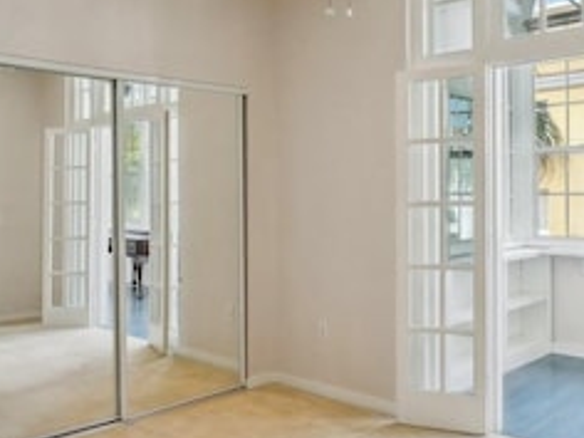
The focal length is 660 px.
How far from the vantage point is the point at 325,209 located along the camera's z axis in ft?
14.0

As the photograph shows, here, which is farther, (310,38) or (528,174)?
(528,174)

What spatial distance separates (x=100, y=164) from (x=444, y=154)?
1.93 m

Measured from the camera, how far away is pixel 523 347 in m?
5.19

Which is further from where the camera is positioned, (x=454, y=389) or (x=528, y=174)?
(x=528, y=174)

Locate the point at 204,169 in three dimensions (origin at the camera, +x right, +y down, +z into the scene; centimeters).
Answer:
(-55, -33, 430)

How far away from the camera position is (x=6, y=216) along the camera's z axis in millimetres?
3517

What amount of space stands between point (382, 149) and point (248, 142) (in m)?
0.98

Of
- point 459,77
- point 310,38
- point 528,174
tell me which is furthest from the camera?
point 528,174

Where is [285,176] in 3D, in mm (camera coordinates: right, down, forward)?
(-29, -298, 4545)

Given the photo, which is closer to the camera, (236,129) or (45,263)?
(45,263)

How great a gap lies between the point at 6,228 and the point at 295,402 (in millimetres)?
1967

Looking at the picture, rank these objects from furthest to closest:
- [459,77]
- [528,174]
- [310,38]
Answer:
1. [528,174]
2. [310,38]
3. [459,77]

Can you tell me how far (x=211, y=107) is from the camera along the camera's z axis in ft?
14.1

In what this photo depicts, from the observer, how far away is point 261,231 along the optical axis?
4.52 meters

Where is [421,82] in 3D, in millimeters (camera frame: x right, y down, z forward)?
(756, -790, 3747)

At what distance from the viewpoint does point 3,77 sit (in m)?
3.44

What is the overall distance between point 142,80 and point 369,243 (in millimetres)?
1666

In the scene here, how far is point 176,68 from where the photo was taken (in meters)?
4.07

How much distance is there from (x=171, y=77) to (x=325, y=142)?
40.6 inches

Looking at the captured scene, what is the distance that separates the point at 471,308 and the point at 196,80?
2.16 metres

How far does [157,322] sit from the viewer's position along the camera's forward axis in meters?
4.23

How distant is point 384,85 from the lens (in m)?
3.90
